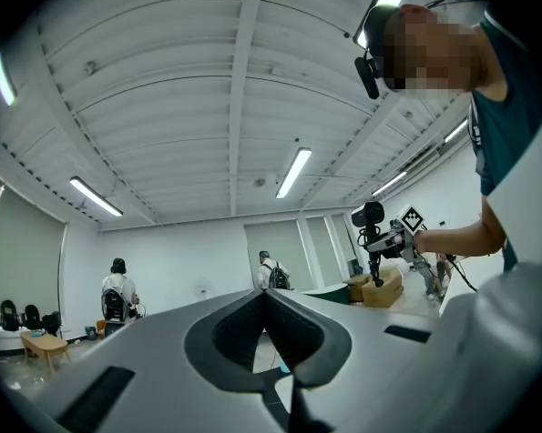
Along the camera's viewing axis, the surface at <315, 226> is 14.5 feet out.
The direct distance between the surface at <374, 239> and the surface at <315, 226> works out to 13.9 feet.
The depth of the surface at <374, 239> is 1.2 feet.
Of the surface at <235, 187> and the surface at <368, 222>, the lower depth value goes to the surface at <368, 222>.
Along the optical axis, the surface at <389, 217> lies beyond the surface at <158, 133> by 9.4 feet.
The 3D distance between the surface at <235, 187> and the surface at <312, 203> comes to 8.9 feet.
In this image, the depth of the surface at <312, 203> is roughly 14.0 feet.
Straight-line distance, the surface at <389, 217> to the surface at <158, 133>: 21.0 feet.
